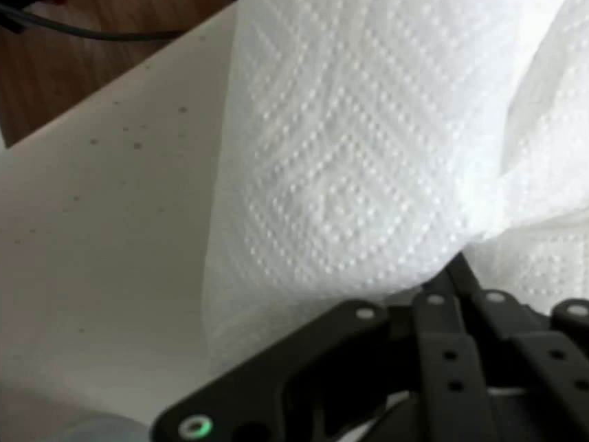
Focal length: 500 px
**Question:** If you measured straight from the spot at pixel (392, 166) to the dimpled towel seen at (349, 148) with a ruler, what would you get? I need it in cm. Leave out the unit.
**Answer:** 1.2

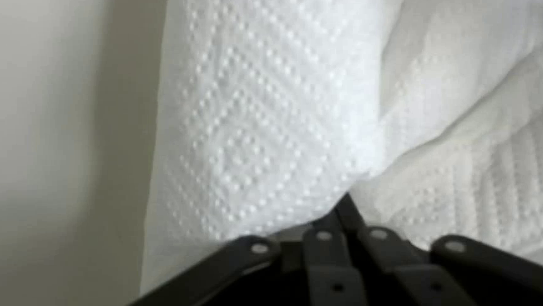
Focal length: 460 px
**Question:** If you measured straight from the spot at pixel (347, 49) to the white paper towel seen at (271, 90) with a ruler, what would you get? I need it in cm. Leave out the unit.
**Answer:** 2.4

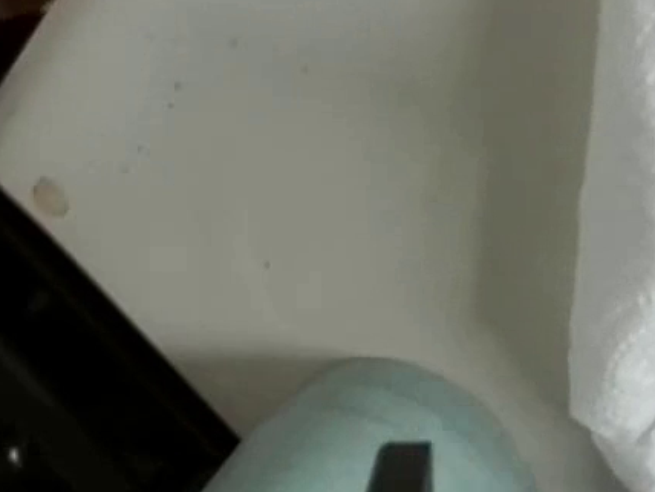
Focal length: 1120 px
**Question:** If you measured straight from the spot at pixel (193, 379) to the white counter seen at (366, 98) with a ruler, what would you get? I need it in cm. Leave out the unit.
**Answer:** 12.5

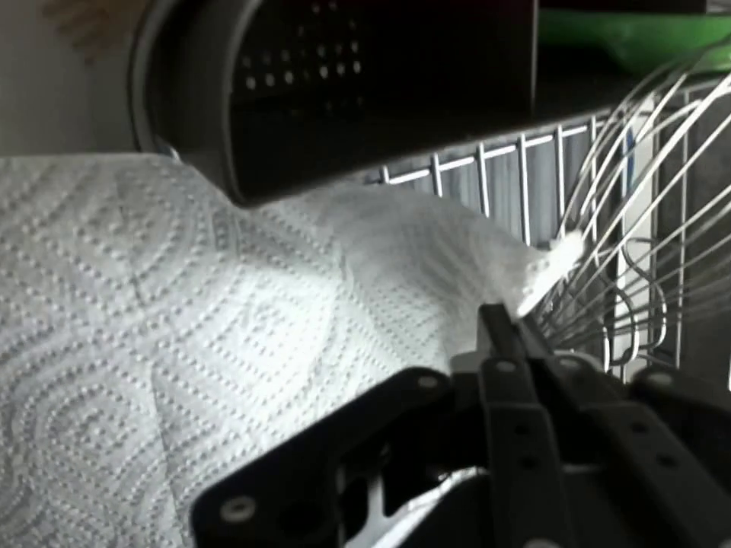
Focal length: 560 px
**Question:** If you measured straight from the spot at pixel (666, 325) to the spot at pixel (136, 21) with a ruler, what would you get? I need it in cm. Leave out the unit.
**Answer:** 35.0

